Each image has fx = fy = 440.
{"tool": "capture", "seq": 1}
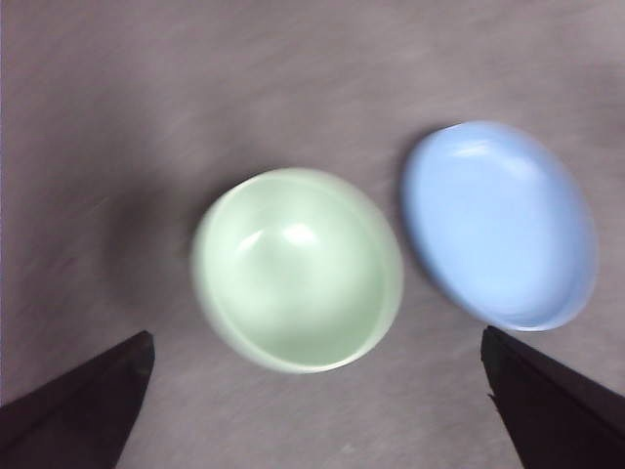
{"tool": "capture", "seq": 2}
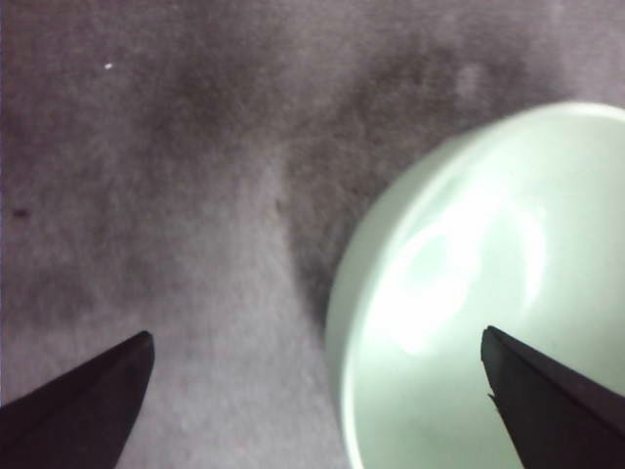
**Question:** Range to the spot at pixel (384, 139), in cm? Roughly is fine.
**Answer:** Approximately 16 cm.

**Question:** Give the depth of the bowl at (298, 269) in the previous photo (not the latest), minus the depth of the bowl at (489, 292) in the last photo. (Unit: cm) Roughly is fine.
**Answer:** 17 cm.

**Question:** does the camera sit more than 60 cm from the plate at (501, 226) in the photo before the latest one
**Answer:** No.

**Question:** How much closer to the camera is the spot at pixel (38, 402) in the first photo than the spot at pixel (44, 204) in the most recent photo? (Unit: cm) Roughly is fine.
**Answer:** 4 cm.

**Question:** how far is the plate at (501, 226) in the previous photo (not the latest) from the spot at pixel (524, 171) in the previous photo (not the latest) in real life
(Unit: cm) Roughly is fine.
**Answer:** Approximately 7 cm.

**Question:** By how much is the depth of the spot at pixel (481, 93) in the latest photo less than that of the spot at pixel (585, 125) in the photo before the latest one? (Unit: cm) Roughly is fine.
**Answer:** 37 cm.

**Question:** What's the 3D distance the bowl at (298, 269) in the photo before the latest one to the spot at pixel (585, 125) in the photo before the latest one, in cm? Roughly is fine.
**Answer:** Approximately 41 cm.

